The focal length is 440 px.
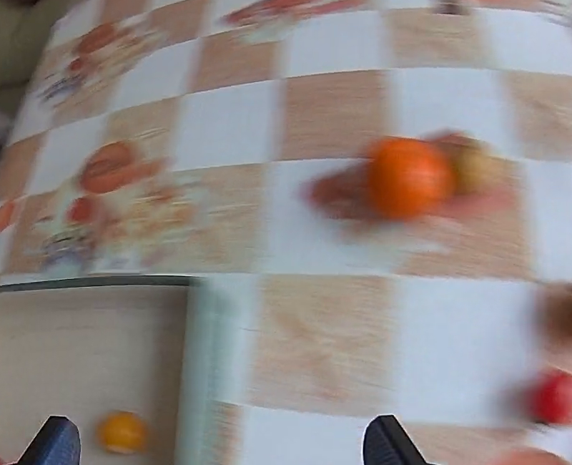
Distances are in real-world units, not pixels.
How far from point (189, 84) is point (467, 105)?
179 millimetres

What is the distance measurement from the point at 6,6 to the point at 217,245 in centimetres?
88.1

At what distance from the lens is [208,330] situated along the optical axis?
0.176 metres

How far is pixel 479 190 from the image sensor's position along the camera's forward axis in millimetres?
192

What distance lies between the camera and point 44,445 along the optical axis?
0.078 meters

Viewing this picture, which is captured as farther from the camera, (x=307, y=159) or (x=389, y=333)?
(x=307, y=159)

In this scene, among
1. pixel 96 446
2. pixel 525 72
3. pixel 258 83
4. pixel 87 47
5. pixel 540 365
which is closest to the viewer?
pixel 540 365

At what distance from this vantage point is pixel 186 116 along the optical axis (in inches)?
10.84

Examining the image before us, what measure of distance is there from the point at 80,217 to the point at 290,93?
0.510ft

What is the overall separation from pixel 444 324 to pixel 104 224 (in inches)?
7.98

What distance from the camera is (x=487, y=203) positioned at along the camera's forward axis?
198mm

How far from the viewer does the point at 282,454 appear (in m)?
0.175

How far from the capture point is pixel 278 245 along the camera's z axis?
0.218 meters

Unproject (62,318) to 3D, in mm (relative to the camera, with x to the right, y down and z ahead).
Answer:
(-132, 49, 234)

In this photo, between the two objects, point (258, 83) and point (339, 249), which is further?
point (258, 83)

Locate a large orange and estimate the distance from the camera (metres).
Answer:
(410, 175), 0.182 metres

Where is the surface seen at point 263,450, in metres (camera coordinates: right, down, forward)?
(-0.008, 0.095, 0.177)

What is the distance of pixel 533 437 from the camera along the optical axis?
0.149 m
